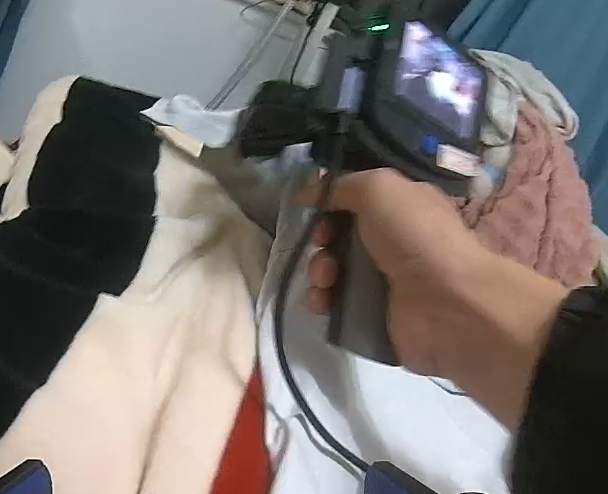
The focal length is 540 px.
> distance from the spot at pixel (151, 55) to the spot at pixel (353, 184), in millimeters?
1618 millimeters
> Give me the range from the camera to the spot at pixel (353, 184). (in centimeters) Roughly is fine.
25 centimeters
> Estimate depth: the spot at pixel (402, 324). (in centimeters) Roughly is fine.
23 centimeters
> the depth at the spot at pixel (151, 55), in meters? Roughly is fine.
1.66 meters
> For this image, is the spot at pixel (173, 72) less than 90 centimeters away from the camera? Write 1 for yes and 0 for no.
0
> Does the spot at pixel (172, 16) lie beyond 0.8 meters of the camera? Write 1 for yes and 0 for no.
1
